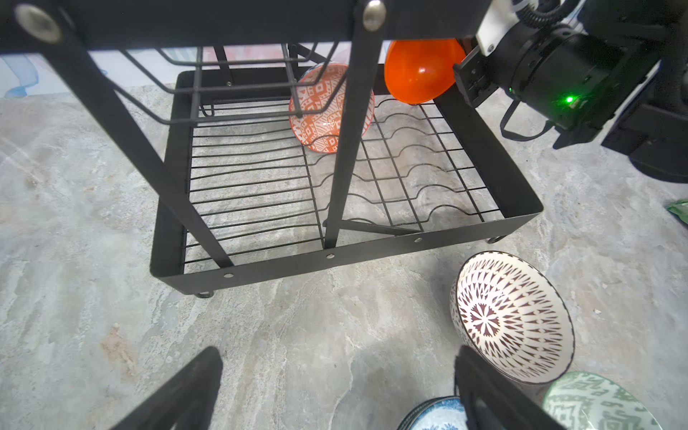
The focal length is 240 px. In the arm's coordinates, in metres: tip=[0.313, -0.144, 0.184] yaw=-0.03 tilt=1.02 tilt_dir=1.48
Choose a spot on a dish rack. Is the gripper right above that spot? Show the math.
Dish rack: pixel (271, 209)
Spot straight below the gripper: (321, 372)
Offset right in the picture ≈ -0.071 m
Offset up in the picture ≈ 0.175 m
Picture right, in the arm's axes = (cos(yaw), sin(yaw)) = (cos(-0.03), sin(-0.03)) = (1.000, -0.030)
Picture up, in the arm's axes = (-sin(yaw), cos(yaw)) = (0.030, 1.000)
Move = offset right · picture right + offset up · picture up = -0.071 · (1.000, -0.030) + 0.175 · (0.030, 1.000) = (-0.066, 0.177) m
Target = tip + move = (0.313, -0.144) + (-0.066, 0.177) = (0.247, 0.033) m
Length of the move = √((-0.066)² + 0.177²) = 0.189 m
Lined up (within 0.02 m)? 0.189 ≥ 0.02, so no
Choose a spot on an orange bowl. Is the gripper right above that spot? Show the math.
Orange bowl: pixel (426, 70)
Spot straight below the gripper: (321, 372)
Offset right in the picture ≈ 0.139 m
Offset up in the picture ≈ 0.344 m
Picture right, in the arm's axes = (cos(yaw), sin(yaw)) = (cos(-0.03), sin(-0.03)) = (1.000, -0.030)
Picture up, in the arm's axes = (-sin(yaw), cos(yaw)) = (0.030, 1.000)
Move = offset right · picture right + offset up · picture up = 0.139 · (1.000, -0.030) + 0.344 · (0.030, 1.000) = (0.149, 0.340) m
Target = tip + move = (0.313, -0.144) + (0.149, 0.340) = (0.462, 0.196) m
Length of the move = √(0.149² + 0.340²) = 0.371 m
Lined up (within 0.02 m)? 0.371 ≥ 0.02, so no
